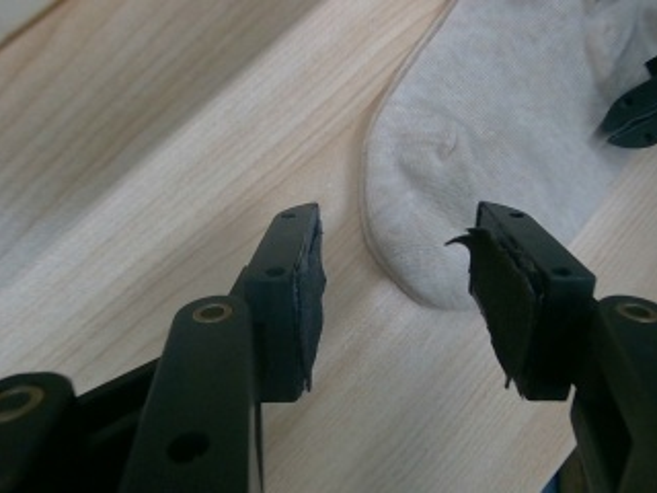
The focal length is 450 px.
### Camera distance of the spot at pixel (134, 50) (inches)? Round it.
about 5 inches

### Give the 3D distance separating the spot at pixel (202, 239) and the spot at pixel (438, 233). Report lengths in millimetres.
about 73 millimetres

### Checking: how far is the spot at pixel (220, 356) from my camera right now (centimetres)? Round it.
about 6 centimetres

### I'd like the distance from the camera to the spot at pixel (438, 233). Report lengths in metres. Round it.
about 0.14 metres

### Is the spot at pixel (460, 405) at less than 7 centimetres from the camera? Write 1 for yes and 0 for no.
0

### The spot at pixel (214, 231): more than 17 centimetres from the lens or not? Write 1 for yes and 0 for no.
0

